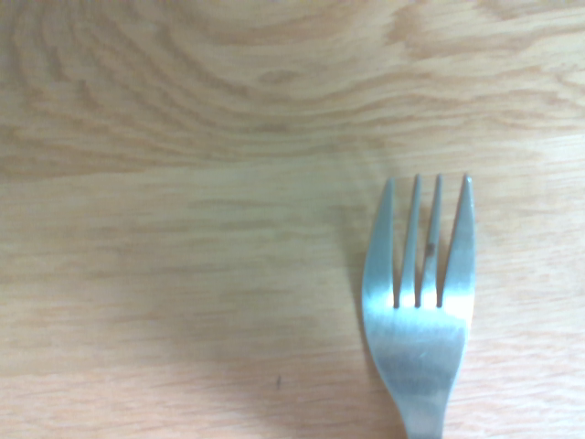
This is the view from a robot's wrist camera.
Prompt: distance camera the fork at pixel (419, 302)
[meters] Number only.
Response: 0.142

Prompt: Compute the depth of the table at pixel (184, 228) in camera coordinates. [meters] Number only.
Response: 0.143

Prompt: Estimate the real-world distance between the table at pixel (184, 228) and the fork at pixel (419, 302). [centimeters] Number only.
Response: 6.3

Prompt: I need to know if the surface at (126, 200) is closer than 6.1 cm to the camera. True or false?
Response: False

